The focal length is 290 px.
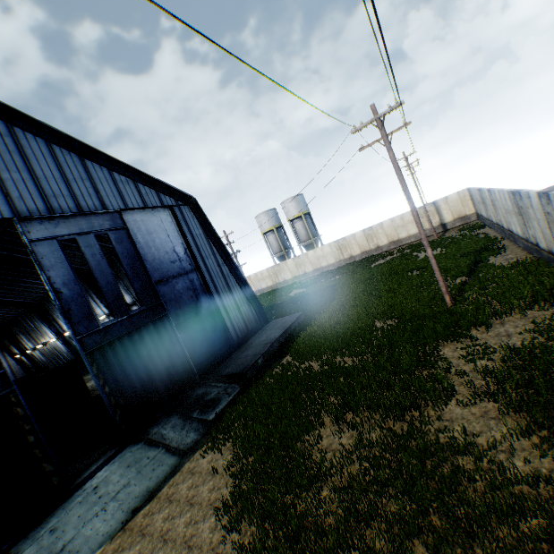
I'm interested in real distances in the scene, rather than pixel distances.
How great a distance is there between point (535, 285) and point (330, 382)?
930 centimetres

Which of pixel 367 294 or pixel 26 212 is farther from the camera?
pixel 367 294

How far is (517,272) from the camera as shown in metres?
13.4

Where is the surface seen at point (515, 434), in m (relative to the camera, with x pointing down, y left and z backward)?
(3.38, -5.13, -6.17)

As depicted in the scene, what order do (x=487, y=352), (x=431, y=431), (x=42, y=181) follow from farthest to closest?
(x=42, y=181) > (x=487, y=352) > (x=431, y=431)

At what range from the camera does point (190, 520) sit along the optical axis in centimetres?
794

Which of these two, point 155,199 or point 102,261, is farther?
point 155,199

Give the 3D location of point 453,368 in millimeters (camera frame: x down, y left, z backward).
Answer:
(2977, -5754, -9359)

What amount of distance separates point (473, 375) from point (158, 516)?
10263 millimetres

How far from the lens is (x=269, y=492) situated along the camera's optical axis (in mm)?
7511

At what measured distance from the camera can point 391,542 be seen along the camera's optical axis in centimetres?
506

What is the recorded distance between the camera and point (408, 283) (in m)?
18.9

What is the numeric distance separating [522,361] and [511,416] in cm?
221

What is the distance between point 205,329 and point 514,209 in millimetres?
18962

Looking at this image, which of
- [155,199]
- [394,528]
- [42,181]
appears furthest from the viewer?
[155,199]

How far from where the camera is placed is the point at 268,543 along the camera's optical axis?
6.20 metres

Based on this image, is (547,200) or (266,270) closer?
(547,200)

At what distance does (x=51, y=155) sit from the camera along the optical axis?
44.9 ft

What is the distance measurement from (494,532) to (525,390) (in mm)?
3647

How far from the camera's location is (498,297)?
12.2 metres

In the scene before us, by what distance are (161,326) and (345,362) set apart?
979 cm

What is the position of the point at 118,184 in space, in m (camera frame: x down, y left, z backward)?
(-5.22, 8.97, -16.19)

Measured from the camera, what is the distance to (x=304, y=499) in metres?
6.74
